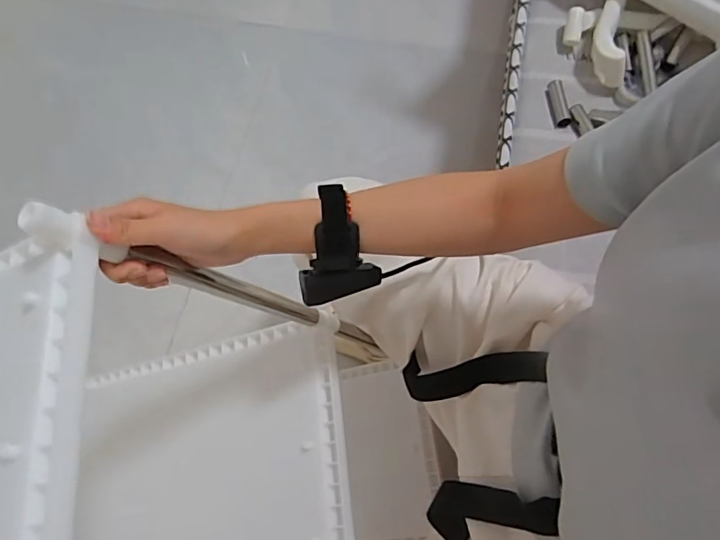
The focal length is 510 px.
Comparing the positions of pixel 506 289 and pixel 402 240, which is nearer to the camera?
pixel 402 240

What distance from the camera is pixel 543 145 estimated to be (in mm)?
773

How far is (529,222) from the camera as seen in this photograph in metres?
0.390

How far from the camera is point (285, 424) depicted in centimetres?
56.8

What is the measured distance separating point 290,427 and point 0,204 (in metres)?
1.231

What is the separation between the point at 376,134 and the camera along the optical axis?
1.339 metres

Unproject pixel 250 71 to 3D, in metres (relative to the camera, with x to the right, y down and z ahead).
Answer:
(-0.305, -0.551, 1.435)

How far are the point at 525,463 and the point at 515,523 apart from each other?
0.059 metres

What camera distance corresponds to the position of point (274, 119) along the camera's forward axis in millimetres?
1392

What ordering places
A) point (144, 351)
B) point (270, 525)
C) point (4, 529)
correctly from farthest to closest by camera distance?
1. point (144, 351)
2. point (270, 525)
3. point (4, 529)

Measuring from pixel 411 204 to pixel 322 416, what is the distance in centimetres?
27.6

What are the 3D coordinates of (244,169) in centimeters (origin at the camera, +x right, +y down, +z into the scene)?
(-29.8, -25.9, 133.4)

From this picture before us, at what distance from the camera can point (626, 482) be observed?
253mm

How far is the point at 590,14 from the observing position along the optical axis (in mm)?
836

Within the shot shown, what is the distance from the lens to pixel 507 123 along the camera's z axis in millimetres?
799

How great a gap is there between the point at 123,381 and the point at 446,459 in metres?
0.449

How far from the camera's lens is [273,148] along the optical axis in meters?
1.353

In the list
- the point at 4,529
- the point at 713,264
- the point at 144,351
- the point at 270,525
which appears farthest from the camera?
the point at 144,351

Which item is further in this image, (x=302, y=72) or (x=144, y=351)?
(x=302, y=72)

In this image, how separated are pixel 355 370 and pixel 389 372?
6.1 cm

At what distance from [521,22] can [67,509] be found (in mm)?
918

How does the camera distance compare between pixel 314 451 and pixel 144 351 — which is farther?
pixel 144 351

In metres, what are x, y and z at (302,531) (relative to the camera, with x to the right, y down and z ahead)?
(-0.060, 0.271, 0.529)
